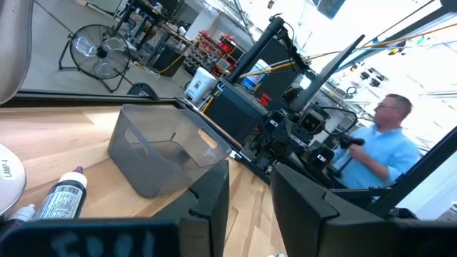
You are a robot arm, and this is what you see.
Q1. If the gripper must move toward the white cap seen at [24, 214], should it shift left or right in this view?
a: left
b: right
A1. a

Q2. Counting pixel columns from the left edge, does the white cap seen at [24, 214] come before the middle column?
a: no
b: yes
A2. b

